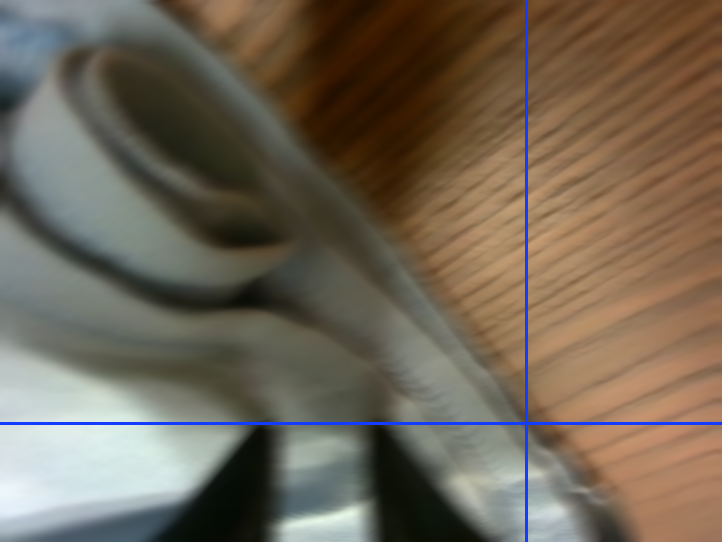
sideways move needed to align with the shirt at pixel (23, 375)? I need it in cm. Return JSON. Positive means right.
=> {"right_cm": -5.1}
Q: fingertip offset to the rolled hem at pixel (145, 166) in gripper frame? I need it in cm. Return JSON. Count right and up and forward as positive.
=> {"right_cm": -2.2, "up_cm": 5.7, "forward_cm": -1.0}
